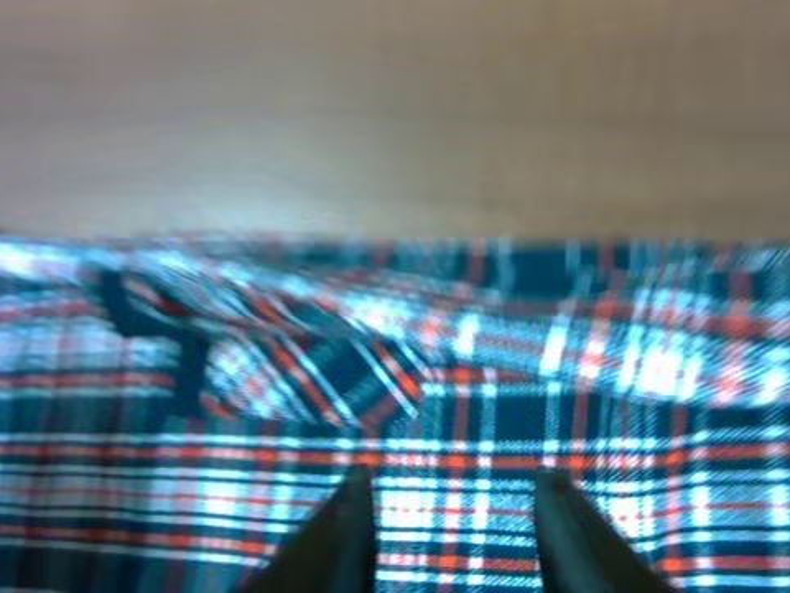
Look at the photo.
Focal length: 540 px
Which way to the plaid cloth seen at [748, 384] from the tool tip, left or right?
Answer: right
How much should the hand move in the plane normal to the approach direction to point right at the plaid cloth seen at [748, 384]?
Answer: right 10.4 cm and down 4.2 cm
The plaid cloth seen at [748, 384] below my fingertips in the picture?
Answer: nope
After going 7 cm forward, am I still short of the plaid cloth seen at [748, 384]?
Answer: yep
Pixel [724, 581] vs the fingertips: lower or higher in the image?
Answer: lower
